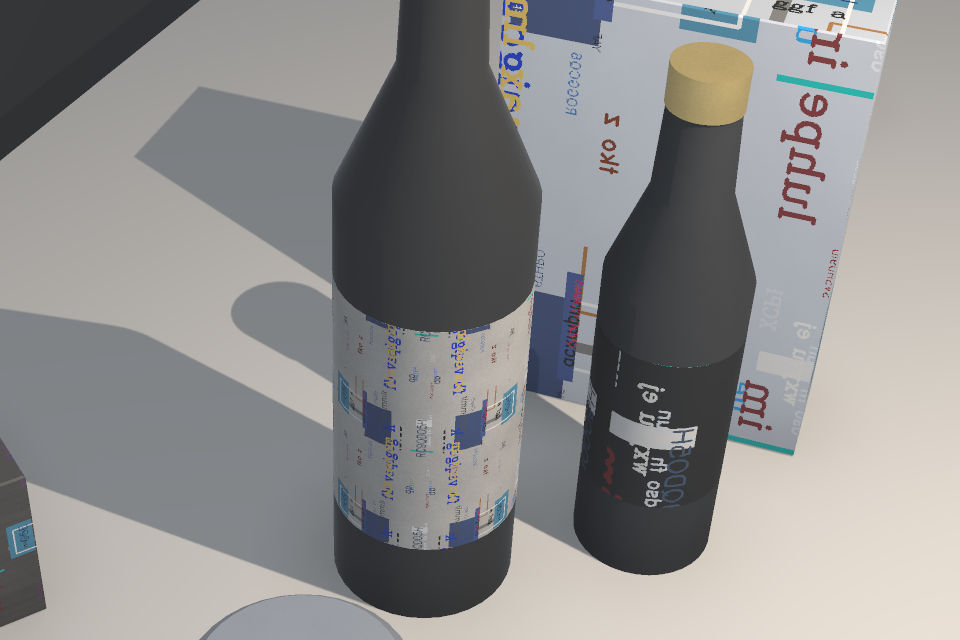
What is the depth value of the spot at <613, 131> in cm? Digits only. 70.4
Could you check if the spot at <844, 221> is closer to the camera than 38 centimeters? No.
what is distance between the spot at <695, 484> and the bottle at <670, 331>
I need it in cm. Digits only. 8.4
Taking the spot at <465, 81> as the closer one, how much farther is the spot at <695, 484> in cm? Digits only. 12.5
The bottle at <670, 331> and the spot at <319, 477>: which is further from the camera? spot at <319, 477>
